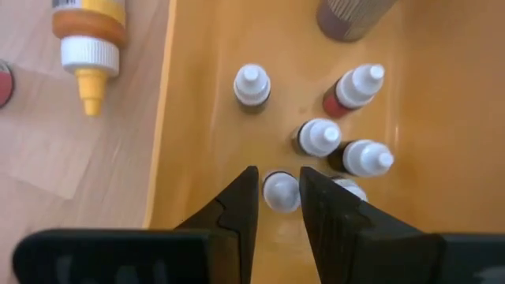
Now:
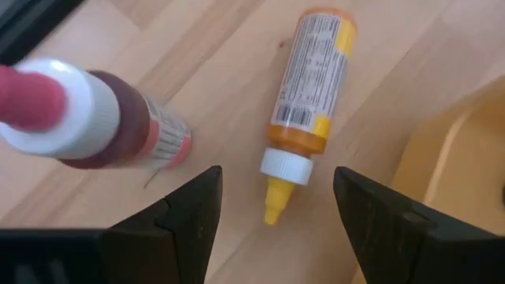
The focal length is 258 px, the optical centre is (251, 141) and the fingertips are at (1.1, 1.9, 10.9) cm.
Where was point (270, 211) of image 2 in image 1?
[88, 102]
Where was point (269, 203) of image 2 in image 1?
[84, 94]
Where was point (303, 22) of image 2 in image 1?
out of view
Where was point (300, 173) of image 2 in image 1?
[107, 58]
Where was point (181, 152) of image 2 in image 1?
out of view
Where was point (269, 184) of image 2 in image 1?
[78, 74]
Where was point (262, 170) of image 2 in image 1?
[65, 61]
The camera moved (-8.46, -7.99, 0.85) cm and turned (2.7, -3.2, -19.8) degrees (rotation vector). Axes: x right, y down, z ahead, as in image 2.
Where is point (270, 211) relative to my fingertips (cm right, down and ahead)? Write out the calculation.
In image 1: (88, 102)
Lens distortion: small
Without the rotation = (88, 102) rotated by (-2.7, 3.2, 19.8) degrees = (128, 67)
Disparity in y = 67 − 211 = -144 px
Pixels from centre = 67 − 141 = -74 px
Depth = (focal length × move down − pixels from centre × move ahead) ÷ disparity = (258 × (-7.99) − (-74) × 0.85) ÷ (-144) = (-2061.42 − (-62.9)) ÷ (-144) = -1998.52 ÷ (-144) = 13.9 cm
Right of the camera = (x − centre x) × depth ÷ focal length = (270 − 251) × 13.9 ÷ 258 = 1.0 cm
Down from the camera = (y − centre y) × depth ÷ focal length = (211 − 141) × 13.9 ÷ 258 = 3.8 cm
Offset = (right, down, depth) − fingertips = (1.0, 3.8, 13.9) − (1.1, 1.9, 10.9) = (-0.1, 1.9, 3.0) cm
Is that point where the fingertips would close? no
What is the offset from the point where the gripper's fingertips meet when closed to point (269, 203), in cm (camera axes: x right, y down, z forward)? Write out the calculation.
In image 1: (84, 94)
Lens distortion: small
Without the rotation = (84, 94) rotated by (-2.7, 3.2, 19.8) degrees = (128, 59)
Disparity in y = 59 − 203 = -144 px
Pixels from centre = 59 − 141 = -82 px
Depth = (focal length × move down − pixels from centre × move ahead) ÷ disparity = (258 × (-7.99) − (-82) × 0.85) ÷ (-144) = (-2061.42 − (-69.7)) ÷ (-144) = -1991.72 ÷ (-144) = 13.8 cm
Right of the camera = (x − centre x) × depth ÷ focal length = (269 − 251) × 13.8 ÷ 258 = 1.0 cm
Down from the camera = (y − centre y) × depth ÷ focal length = (203 − 141) × 13.8 ÷ 258 = 3.3 cm
Offset = (right, down, depth) − fingertips = (1.0, 3.3, 13.8) − (1.1, 1.9, 10.9) = (-0.1, 1.4, 2.9) cm
Is that point where the fingertips would close? no
